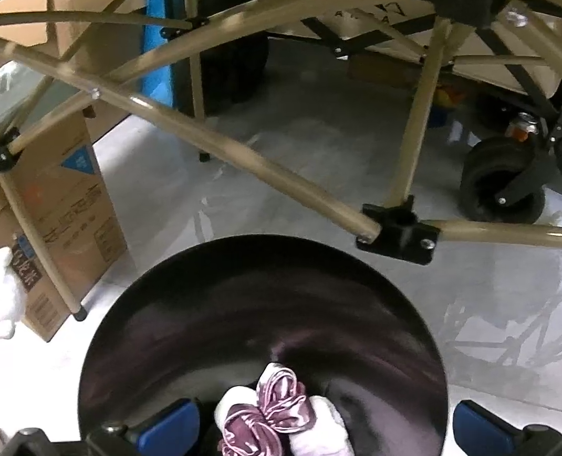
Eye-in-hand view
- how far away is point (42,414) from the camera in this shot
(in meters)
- Roughly 0.433 m from the viewpoint.
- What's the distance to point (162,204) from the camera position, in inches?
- Roughly 28.8 in from the viewpoint.
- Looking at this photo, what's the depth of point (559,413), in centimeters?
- The camera is 41.9 cm from point (559,413).
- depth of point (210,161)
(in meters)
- Depth: 0.827 m.
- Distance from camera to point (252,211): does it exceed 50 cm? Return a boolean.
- True
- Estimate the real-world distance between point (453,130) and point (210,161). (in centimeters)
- ~63.7 cm
